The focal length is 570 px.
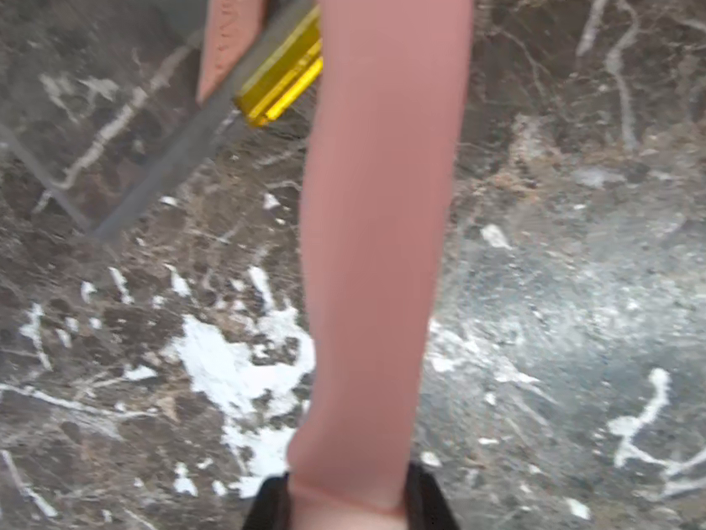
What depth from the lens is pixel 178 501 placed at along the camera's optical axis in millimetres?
356

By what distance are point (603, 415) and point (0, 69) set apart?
1.019 feet

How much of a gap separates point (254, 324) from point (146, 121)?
0.102 m

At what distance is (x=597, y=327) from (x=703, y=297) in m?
0.037

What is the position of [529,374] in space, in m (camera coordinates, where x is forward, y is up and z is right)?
(0.242, -0.040, 0.072)

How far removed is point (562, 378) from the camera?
23.8cm

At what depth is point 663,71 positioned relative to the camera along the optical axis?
0.584 feet

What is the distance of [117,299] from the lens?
0.302 m

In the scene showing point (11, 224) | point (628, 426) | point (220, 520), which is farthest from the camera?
point (220, 520)

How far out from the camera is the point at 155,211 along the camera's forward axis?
269 millimetres

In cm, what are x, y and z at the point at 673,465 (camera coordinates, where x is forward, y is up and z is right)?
(23.9, -7.2, 12.7)

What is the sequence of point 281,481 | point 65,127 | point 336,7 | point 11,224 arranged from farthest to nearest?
point 11,224
point 65,127
point 281,481
point 336,7

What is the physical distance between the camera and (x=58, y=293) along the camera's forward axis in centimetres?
31.6

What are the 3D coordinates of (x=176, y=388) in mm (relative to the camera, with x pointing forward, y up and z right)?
(316, -60, -96)

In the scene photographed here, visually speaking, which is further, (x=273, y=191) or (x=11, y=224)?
(x=11, y=224)

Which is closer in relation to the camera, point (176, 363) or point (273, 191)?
point (273, 191)

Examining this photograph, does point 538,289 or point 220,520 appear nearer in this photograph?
point 538,289

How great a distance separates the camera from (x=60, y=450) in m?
0.376

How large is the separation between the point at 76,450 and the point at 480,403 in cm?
26.1

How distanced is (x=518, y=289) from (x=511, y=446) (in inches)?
2.84

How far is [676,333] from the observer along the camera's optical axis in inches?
8.46

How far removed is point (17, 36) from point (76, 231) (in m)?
0.094

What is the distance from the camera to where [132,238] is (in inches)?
11.10
